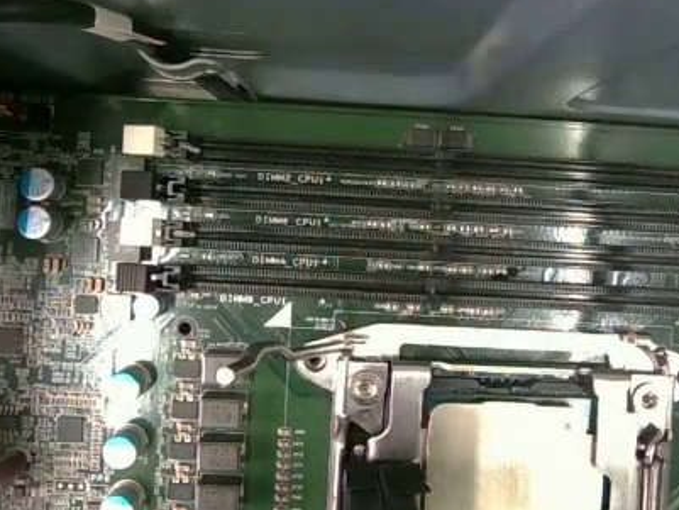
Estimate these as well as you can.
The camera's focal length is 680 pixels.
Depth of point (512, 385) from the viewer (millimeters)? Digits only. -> 166
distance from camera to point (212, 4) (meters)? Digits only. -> 0.11
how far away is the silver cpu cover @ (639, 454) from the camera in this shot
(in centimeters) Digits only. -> 17
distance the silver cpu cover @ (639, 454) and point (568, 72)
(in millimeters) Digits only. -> 96
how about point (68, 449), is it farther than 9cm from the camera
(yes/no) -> yes
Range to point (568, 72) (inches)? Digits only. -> 5
